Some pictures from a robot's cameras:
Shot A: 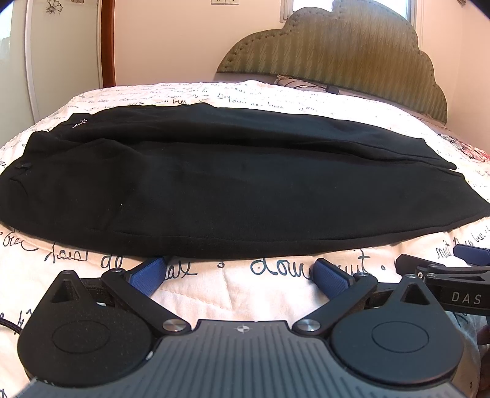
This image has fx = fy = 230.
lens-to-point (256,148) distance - 26.4 cm.
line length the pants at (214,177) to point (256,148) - 8.7 cm.
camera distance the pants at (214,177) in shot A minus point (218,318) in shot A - 9.3 cm.
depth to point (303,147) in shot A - 27.8 cm.
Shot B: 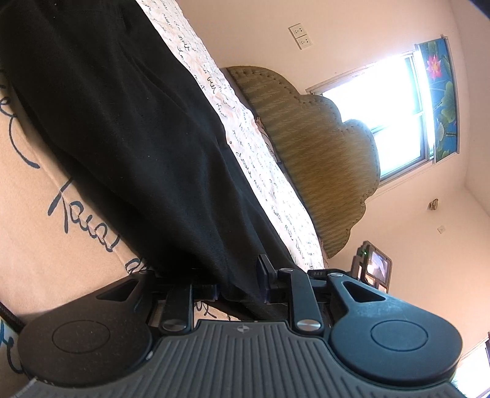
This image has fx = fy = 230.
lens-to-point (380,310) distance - 6.1 cm.
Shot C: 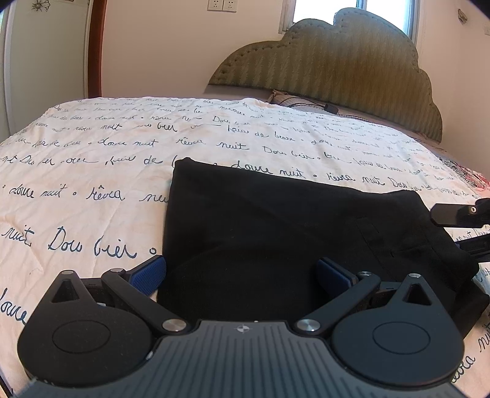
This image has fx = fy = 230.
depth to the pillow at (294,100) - 107.3 cm.
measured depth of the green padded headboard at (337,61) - 115.2 cm.
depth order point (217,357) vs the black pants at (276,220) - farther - The black pants at (276,220).
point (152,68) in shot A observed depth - 123.0 cm.
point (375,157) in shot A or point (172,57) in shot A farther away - Point (172,57) in shot A.
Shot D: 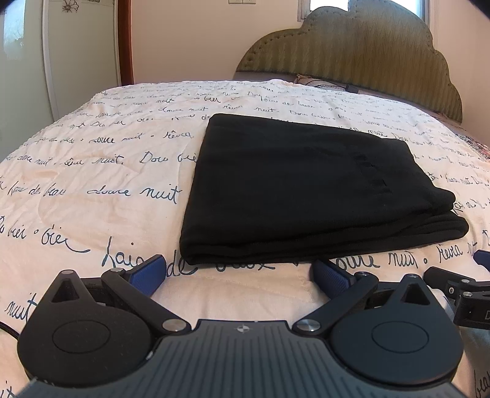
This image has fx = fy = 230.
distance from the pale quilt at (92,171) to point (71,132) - 19.0 cm.
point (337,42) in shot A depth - 112.3 cm.
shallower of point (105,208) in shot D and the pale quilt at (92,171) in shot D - Point (105,208) in shot D.
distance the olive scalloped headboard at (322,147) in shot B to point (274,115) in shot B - 44.7 cm.
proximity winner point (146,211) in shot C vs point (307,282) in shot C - Point (307,282) in shot C.
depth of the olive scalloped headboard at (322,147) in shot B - 158.4 cm.
